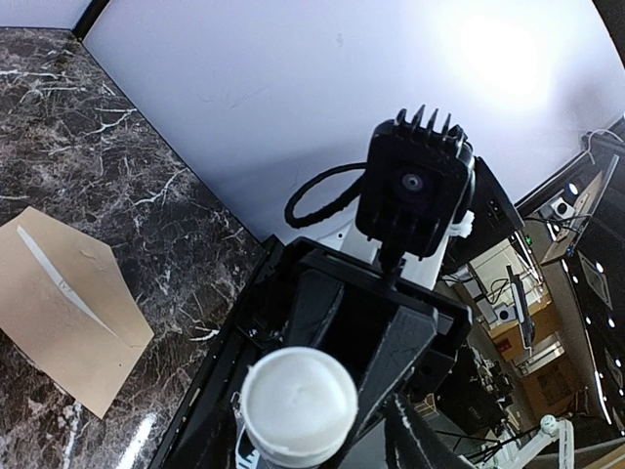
**Question:** in my own camera frame should I move up or down so I'm pointing straight at the small white cap at 298,393
(A) up
(B) down
**Answer:** A

**Question:** Range to the small white cap at 298,393?
(A) 11.6 cm
(B) 21.7 cm
(C) 3.3 cm
(D) 6.2 cm
**Answer:** D

**Question:** Forward gap along the approach axis between gripper tips and the envelope?
(A) 10.9 cm
(B) 7.1 cm
(C) 4.6 cm
(D) 16.8 cm
**Answer:** D

**Question:** Please say if the envelope is on the left or right of the tool.
(A) left
(B) right
**Answer:** A

**Question:** What left-right shift would put the TCP in line with the small white cap at 298,393? Report lengths in centimeters.
**Answer:** Left 0.4 cm

